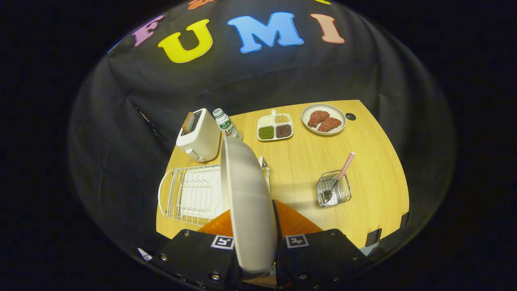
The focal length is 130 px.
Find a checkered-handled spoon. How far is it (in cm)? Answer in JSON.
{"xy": [327, 193], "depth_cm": 35.5}
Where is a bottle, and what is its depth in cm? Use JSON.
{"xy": [227, 126], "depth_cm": 47.7}
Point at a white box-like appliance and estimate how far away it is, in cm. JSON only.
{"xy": [198, 142], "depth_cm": 44.7}
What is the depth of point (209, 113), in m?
0.54
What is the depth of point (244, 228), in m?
0.07
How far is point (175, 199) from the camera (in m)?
0.48
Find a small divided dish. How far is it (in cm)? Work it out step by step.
Location: (268, 120)
Endpoints: (257, 125), (292, 125)
Size in the image = 292 - 257 = 35 px
Physical size ≈ 15.8 cm
Distance from the camera = focal length * physical size / size in the image = 130 * 15.8 / 35 = 58.7 cm
